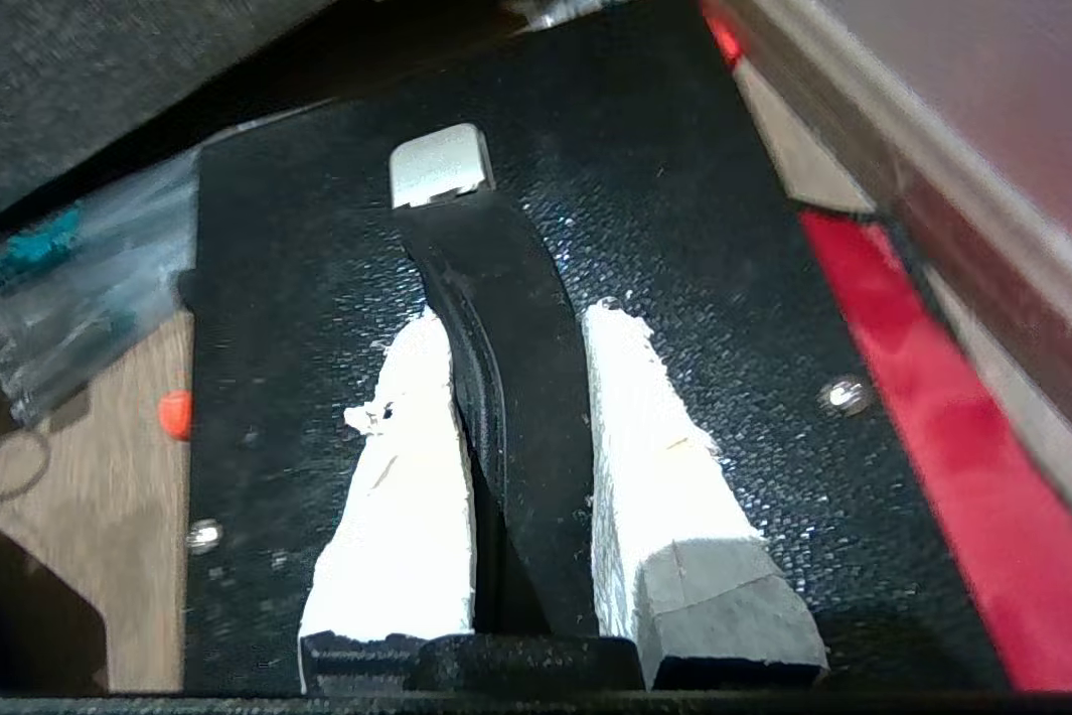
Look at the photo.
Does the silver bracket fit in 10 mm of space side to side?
no
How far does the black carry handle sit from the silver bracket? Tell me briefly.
Straight line: 45 mm.
